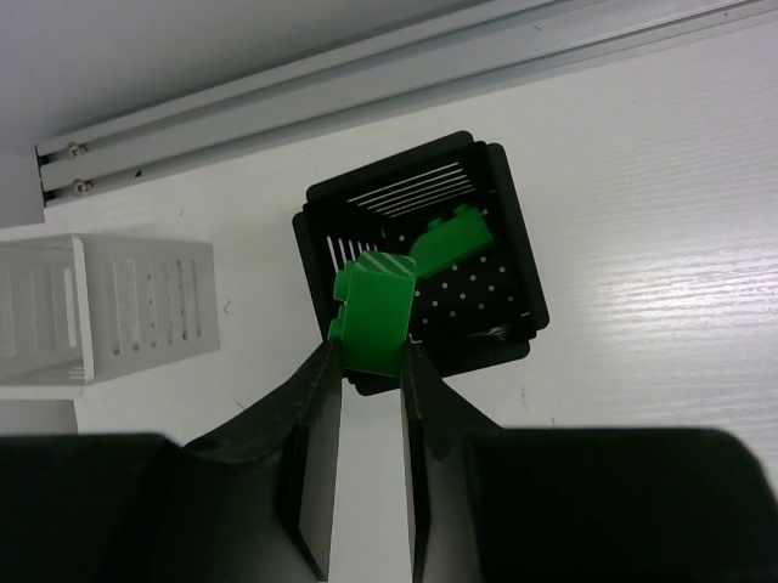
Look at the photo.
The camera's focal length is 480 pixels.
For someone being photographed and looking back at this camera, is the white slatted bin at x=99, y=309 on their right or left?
right
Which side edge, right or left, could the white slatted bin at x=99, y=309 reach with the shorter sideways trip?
left
